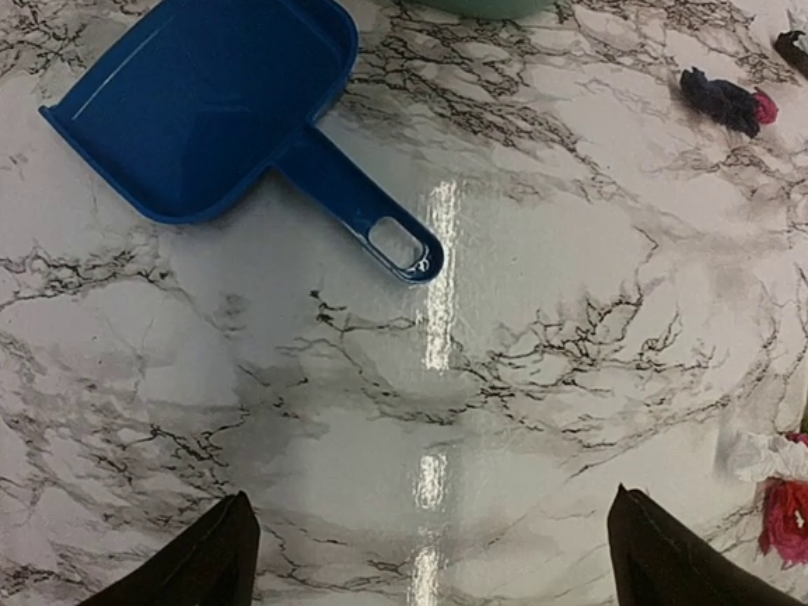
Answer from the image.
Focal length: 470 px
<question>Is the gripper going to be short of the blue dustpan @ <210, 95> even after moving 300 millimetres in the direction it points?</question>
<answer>no</answer>
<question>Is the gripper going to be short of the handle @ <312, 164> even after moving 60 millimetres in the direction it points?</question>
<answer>yes</answer>
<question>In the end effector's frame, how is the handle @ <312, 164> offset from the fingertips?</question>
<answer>5 centimetres left / 5 centimetres up / 11 centimetres forward</answer>
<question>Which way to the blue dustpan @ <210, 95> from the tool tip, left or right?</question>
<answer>left</answer>
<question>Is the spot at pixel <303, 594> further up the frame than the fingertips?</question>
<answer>no</answer>
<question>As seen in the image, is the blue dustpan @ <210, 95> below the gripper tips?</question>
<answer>no</answer>
